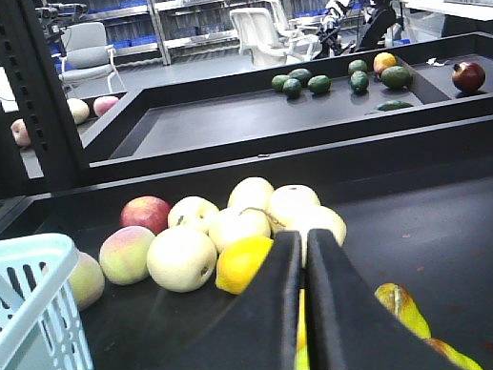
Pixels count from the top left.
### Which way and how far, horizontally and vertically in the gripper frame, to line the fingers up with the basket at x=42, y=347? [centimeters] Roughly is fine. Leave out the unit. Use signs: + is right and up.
-22, -24

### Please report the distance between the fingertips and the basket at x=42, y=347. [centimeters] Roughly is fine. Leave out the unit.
39

